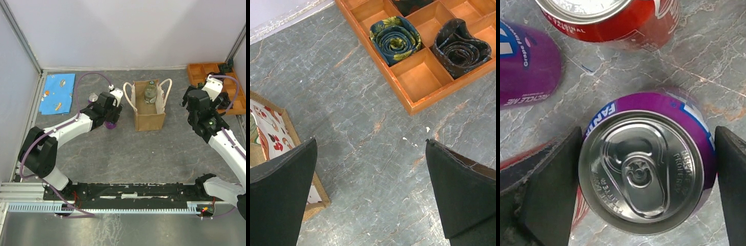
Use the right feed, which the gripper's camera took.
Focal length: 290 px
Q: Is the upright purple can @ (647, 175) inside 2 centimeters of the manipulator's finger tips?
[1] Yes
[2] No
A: [2] No
